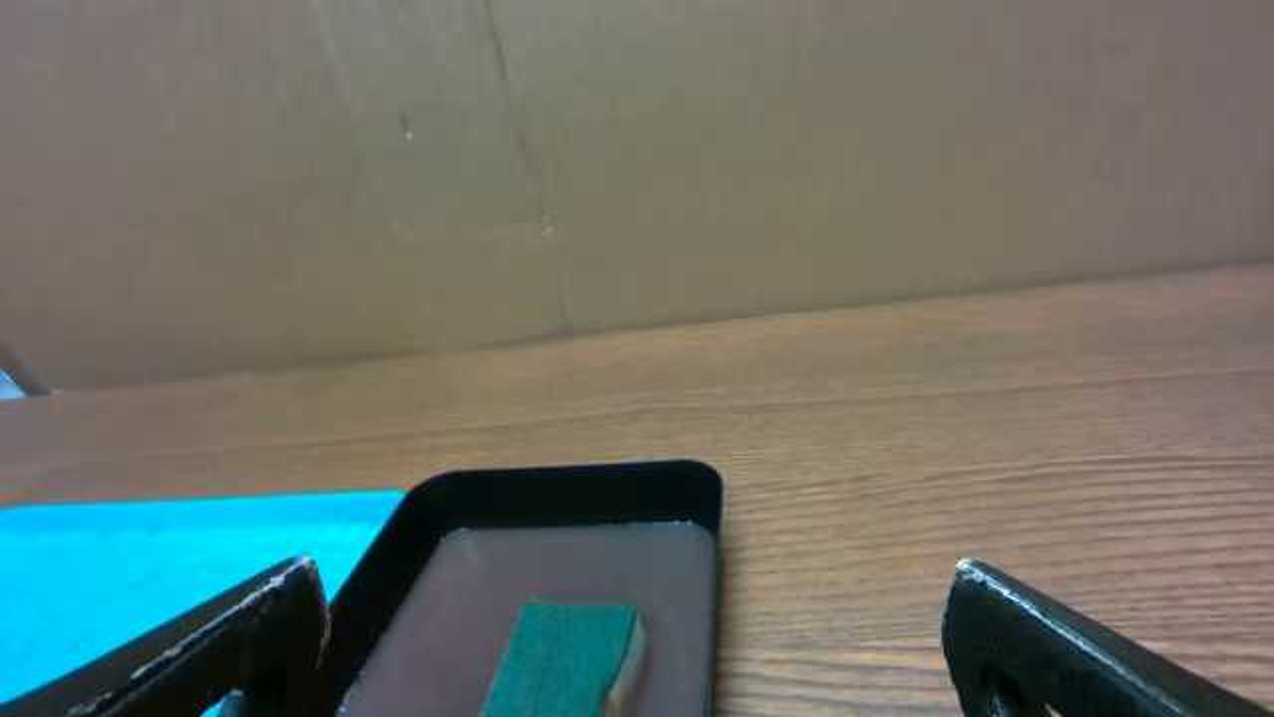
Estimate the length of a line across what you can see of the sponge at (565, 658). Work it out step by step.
Actual size: about 5.8 cm
Edge pixels: (502, 658), (639, 658)
Size in pixels = 639 - 502 = 137 px
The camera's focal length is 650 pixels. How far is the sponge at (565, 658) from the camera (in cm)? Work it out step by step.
Depth = focal length * actual size / size in pixels = 650 * 5.8 / 137 = 27.5 cm
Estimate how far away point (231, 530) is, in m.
0.445
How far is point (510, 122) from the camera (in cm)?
56.1
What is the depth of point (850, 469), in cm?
39.5
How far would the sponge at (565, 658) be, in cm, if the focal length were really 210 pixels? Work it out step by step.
Depth = focal length * actual size / size in pixels = 210 * 5.8 / 137 = 8.9 cm
